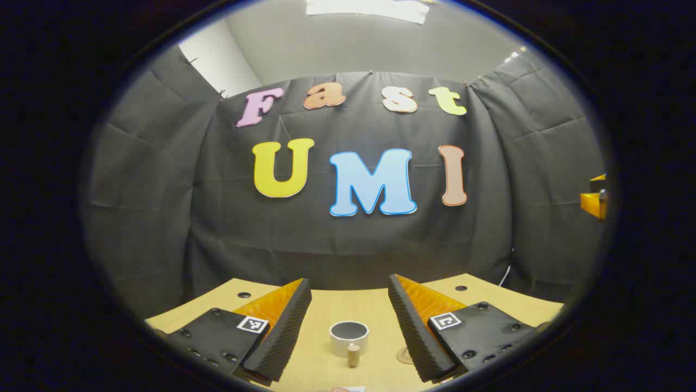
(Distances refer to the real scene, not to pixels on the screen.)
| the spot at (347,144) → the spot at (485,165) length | 64.3 centimetres |
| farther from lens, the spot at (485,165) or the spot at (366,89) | the spot at (366,89) |
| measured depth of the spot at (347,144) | 68.5 centimetres |
